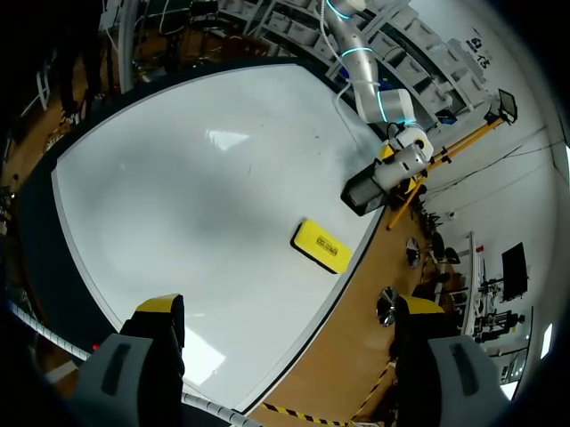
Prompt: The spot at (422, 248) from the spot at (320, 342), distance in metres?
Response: The spot at (422, 248) and the spot at (320, 342) are 1.818 m apart.

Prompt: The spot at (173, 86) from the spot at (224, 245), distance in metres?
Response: The spot at (173, 86) and the spot at (224, 245) are 0.405 m apart.

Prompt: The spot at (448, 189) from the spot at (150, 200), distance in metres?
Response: The spot at (448, 189) and the spot at (150, 200) are 2.860 m apart.

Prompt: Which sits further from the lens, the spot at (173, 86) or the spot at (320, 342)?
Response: Checking the spot at (320, 342) against the spot at (173, 86), the farther from the camera turns out to be the spot at (320, 342).

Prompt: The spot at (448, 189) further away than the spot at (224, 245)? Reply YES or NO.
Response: YES.

